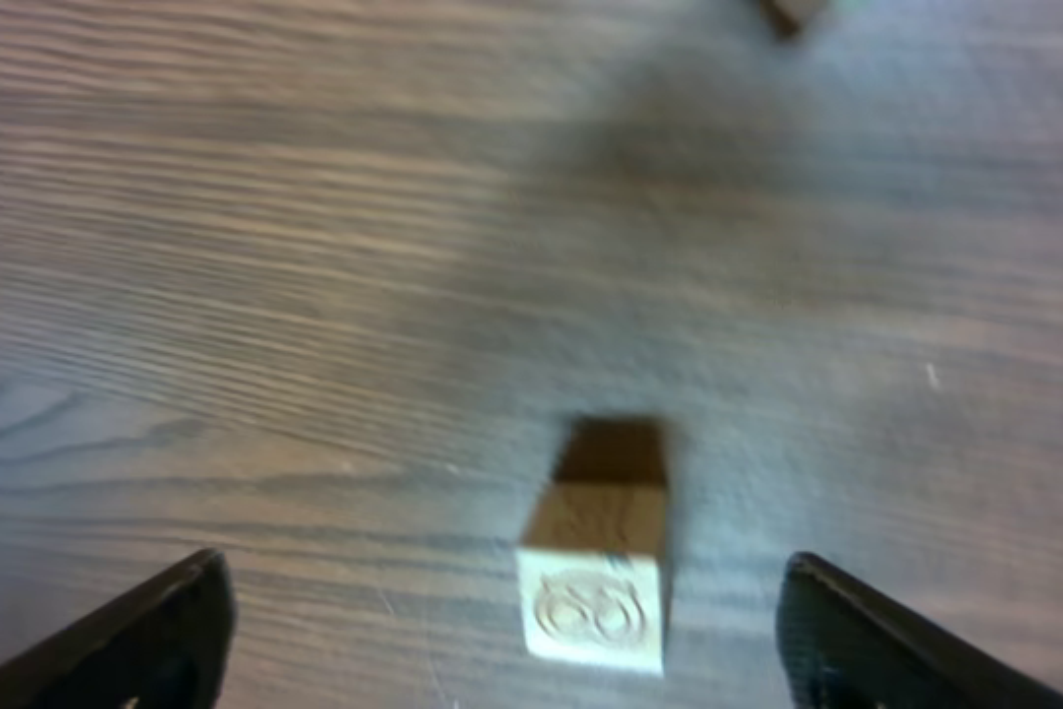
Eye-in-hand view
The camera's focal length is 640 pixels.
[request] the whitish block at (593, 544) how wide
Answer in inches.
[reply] 1.2 in
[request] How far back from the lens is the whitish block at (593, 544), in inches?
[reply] 5.3 in
